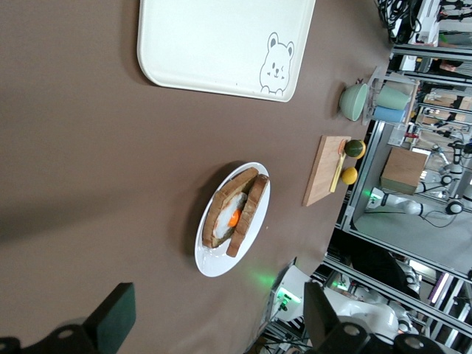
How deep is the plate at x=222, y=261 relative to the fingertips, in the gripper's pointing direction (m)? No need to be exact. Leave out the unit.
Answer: 0.38
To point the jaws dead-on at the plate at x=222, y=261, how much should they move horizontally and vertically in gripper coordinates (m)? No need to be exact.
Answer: 0.02 left; 0.13 down
